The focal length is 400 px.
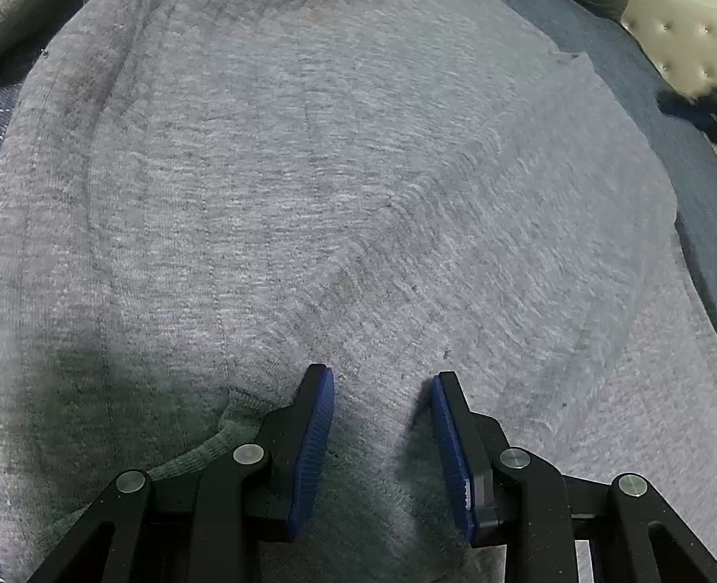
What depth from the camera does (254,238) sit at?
112 mm

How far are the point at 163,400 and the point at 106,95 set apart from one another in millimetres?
90

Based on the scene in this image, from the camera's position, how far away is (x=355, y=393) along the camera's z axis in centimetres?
11.2

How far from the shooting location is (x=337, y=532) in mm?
93

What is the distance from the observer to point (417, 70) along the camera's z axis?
0.18 meters

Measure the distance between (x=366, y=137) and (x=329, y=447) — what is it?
10.9 cm

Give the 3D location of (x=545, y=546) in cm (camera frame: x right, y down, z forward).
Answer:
(2.8, 4.0, 4.9)

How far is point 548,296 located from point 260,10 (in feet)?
0.58

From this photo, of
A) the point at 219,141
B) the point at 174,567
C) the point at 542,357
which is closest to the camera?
the point at 174,567

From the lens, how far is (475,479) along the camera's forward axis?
69 mm

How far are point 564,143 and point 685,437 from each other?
21.0cm

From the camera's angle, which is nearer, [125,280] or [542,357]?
[125,280]

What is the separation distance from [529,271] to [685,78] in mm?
1089

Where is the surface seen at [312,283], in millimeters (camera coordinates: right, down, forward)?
(-13, -2, 115)

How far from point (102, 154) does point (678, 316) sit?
34.1 cm

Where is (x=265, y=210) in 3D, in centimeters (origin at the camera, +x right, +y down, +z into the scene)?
(-2.8, -2.4, 11.6)

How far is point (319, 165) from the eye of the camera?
130 mm

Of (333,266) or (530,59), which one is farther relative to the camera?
(530,59)

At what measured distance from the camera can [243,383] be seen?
99 millimetres

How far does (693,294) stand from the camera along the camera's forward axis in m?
0.26

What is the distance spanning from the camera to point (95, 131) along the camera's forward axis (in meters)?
0.09

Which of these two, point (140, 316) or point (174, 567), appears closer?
point (174, 567)

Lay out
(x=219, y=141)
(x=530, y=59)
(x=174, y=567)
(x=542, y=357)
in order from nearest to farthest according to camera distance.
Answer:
(x=174, y=567) < (x=219, y=141) < (x=542, y=357) < (x=530, y=59)
